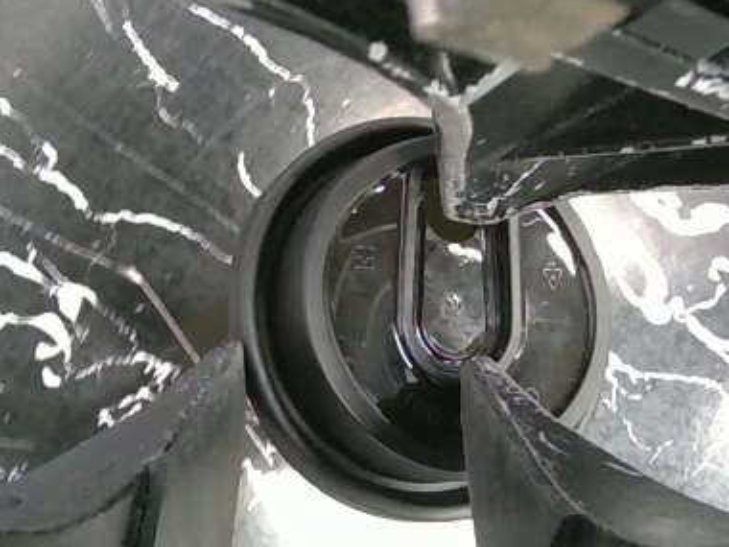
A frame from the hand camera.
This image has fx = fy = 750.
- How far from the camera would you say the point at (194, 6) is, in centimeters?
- Somewhere near 25.9 cm.
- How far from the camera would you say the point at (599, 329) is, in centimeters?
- Somewhere near 16.6 cm.
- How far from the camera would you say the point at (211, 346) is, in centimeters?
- Somewhere near 24.1 cm.
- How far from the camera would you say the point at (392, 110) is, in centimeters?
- Somewhere near 27.6 cm.
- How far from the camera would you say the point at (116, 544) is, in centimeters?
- Somewhere near 6.6 cm.
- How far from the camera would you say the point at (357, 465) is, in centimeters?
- Somewhere near 15.0 cm.
